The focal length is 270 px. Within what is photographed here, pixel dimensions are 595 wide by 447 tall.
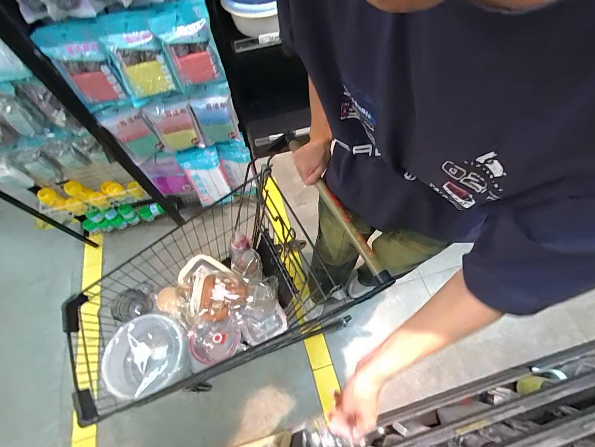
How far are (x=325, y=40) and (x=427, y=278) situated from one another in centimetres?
144.8

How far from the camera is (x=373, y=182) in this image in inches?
21.61

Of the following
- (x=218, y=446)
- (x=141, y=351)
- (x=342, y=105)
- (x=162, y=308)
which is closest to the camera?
(x=342, y=105)

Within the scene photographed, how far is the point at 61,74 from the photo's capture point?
87.1cm

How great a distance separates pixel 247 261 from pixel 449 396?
1.043 metres

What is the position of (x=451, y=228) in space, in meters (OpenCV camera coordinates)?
(0.319, 0.011, 0.562)

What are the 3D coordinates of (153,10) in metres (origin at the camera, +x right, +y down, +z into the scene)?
(-0.404, -0.595, 0.763)

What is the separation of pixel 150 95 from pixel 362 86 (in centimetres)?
84.9

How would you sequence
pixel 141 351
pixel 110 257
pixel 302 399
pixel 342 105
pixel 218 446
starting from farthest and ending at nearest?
1. pixel 110 257
2. pixel 302 399
3. pixel 218 446
4. pixel 141 351
5. pixel 342 105

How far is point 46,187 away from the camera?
1.260m

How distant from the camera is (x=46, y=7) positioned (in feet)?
2.264

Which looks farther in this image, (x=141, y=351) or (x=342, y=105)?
(x=141, y=351)

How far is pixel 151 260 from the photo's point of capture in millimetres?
819

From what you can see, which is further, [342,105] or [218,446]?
[218,446]

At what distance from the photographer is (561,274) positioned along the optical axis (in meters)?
0.315

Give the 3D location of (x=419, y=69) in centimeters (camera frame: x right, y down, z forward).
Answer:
(11.4, -14.3, 25.4)

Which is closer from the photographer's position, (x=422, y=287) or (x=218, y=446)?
(x=218, y=446)

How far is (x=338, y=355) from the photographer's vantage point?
132.8 centimetres

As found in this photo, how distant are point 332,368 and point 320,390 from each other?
0.351 feet

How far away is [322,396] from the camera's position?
1240 mm

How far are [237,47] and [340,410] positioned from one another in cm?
144.2

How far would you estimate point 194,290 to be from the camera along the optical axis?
0.754 metres

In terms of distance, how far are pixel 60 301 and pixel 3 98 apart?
1186mm
